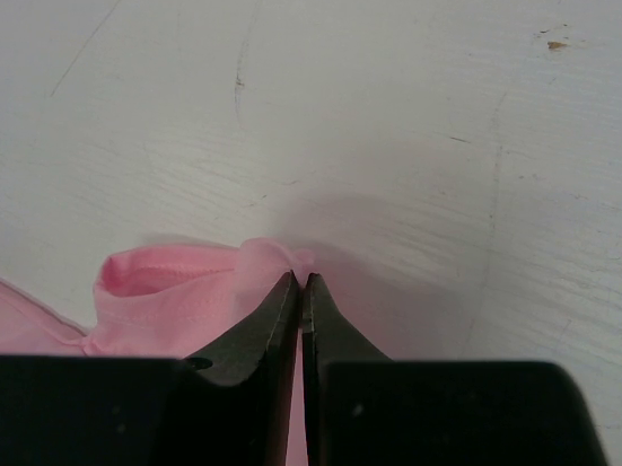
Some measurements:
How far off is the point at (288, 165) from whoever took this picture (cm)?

19.4 cm

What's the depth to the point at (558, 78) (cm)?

15.9 cm

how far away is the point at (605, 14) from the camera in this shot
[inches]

6.1 in

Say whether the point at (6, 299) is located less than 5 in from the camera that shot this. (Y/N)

N

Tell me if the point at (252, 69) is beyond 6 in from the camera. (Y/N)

Y

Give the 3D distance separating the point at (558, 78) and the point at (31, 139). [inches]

10.4 in

